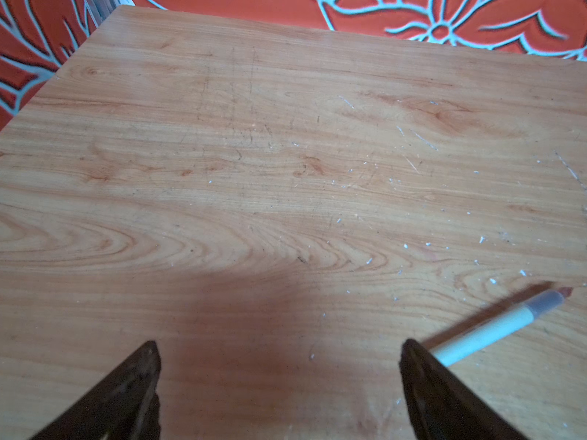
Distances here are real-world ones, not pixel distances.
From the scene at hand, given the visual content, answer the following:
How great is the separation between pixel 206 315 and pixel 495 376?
182 mm

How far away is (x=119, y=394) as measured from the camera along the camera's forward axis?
7.2cm

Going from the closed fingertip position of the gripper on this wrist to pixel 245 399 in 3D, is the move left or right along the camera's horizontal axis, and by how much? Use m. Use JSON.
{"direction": "left", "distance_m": 0.021}

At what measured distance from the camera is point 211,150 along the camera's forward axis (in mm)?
225

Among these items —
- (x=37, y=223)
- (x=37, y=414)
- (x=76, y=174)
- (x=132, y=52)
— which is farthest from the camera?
(x=132, y=52)

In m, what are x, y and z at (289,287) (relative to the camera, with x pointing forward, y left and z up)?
(0.173, 0.003, -0.043)

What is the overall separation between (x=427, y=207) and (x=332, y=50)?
0.783 feet

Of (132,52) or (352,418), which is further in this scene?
(132,52)

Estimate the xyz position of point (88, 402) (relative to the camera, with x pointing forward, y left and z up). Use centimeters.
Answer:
(6.4, 5.4, -4.5)

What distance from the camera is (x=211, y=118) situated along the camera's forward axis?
0.246 meters

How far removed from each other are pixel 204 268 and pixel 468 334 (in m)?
0.176

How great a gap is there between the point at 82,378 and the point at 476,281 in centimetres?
26.2

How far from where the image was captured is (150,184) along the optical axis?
0.659 ft

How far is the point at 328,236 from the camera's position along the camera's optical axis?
0.641 ft

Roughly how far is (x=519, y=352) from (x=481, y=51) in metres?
0.381

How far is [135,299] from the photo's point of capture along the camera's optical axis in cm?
15.8

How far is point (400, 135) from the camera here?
0.259 m

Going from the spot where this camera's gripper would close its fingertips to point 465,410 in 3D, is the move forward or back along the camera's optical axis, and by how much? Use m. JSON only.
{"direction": "back", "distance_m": 0.025}

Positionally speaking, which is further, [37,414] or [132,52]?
[132,52]

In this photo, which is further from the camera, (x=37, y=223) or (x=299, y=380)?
(x=37, y=223)

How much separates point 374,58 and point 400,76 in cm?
4.5

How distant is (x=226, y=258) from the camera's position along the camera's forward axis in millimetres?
178

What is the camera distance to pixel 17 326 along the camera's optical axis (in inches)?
5.65

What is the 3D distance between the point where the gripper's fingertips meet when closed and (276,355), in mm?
65

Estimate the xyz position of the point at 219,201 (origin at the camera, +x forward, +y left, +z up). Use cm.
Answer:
(20.1, 6.1, 1.5)

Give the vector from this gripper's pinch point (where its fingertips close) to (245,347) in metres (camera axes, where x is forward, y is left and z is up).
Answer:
(0.058, 0.023, -0.025)

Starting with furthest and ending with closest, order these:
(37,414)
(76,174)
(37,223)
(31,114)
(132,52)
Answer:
(132,52) → (31,114) → (76,174) → (37,223) → (37,414)
